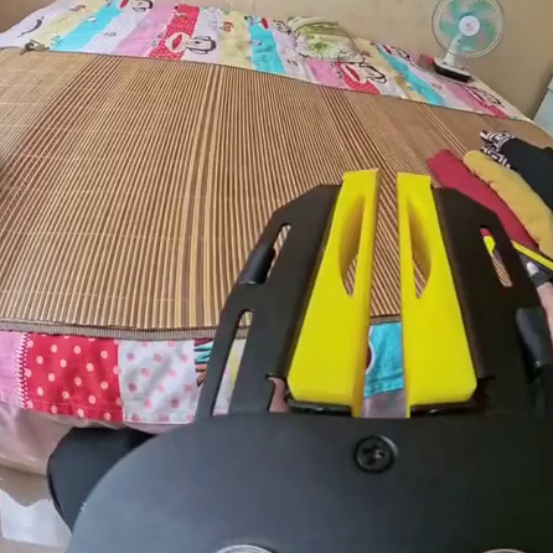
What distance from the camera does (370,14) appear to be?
134.5 centimetres

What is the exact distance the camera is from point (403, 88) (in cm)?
106.9

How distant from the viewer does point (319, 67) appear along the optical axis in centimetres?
109.4

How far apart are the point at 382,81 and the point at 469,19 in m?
0.65

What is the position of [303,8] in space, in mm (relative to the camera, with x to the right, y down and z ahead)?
(46, -1238, 1336)

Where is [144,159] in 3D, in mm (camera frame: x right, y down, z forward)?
(-232, -181, 568)

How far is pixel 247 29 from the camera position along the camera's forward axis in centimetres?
120.9

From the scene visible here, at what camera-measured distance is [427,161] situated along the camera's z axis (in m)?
0.68

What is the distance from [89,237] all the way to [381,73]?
1.18 m

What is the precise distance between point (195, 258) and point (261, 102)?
506mm

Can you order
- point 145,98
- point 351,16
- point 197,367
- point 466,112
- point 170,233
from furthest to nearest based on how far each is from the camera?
1. point 351,16
2. point 466,112
3. point 145,98
4. point 170,233
5. point 197,367

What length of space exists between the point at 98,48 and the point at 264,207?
2.633 feet

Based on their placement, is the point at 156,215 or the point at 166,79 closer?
the point at 156,215

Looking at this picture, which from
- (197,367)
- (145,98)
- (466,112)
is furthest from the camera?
(466,112)

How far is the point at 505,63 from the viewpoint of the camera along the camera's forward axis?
4.936 feet

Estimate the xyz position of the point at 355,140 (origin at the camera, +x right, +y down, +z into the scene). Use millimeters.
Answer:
(170, -305, 739)

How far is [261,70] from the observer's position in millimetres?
950

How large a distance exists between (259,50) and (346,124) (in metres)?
0.56

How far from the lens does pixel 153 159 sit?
57.3cm

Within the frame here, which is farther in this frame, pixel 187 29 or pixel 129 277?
pixel 187 29

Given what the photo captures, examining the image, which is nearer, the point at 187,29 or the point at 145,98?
the point at 145,98

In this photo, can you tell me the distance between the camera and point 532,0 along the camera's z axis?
1.17m

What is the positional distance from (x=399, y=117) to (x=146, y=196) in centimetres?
73.1
